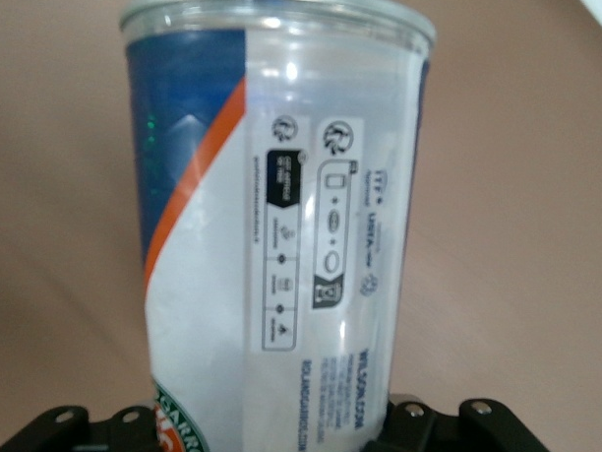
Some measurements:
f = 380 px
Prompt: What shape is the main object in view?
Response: roughly cylindrical

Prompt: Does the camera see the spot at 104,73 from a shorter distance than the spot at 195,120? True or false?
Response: false

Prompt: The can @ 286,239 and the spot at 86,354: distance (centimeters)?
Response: 30.9 centimetres

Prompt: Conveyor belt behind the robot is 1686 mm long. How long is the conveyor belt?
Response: 1686 mm

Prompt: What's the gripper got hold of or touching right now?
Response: a clear plastic ball can

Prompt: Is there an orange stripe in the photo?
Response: yes

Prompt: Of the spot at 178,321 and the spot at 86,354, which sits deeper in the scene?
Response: the spot at 86,354

